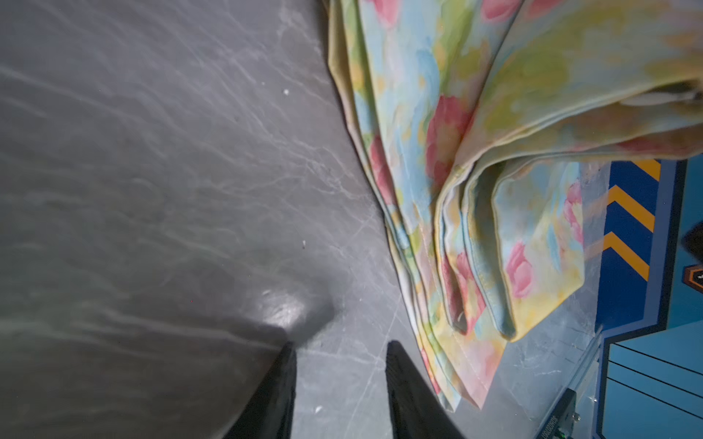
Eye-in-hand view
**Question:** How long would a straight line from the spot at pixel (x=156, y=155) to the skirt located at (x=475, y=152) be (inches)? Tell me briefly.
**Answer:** ~4.6 inches

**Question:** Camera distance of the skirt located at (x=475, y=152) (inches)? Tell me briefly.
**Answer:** Roughly 4.2 inches.

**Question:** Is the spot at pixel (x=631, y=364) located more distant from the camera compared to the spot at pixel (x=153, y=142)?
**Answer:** yes

